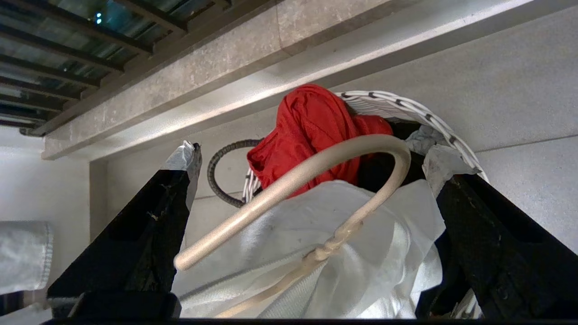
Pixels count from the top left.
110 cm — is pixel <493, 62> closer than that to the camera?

yes

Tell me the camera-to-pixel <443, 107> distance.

Estimated at 64.8 cm.

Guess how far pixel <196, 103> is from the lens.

Roughly 81.4 cm.

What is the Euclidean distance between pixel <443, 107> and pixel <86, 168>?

Around 149.3 cm.

